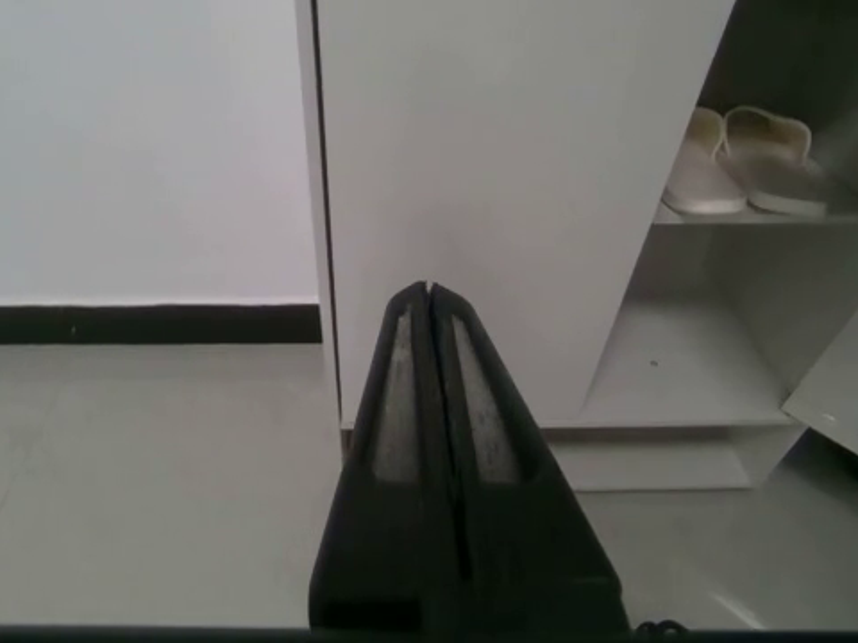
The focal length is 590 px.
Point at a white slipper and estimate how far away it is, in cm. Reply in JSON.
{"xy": [773, 170], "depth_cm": 60.5}
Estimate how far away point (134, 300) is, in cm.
91.5
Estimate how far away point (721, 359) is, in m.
0.753
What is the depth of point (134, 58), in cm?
67.2
